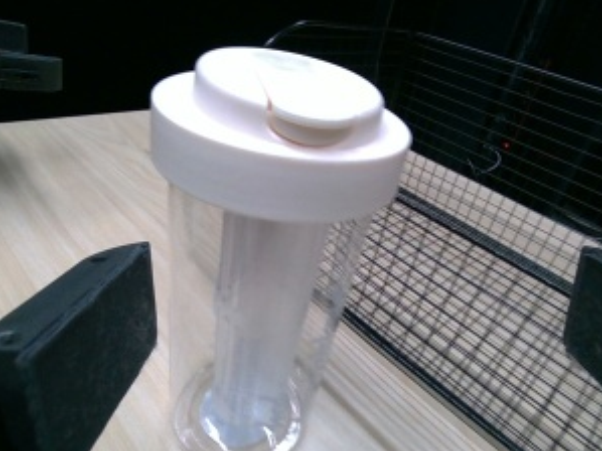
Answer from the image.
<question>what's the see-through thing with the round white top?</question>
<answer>it looks like a clear bottle or pitcher with a white lid.</answer>
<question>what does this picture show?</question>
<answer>a clear container with a white lid stands on a light wood surface between dark gripper fingers, with a black wire mesh basket beside it.</answer>
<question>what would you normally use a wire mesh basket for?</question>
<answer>holding or storing things</answer>
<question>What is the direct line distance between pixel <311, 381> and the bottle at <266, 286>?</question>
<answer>Around 6.3 centimetres</answer>
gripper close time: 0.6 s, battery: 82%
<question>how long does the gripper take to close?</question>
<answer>0.6 s</answer>
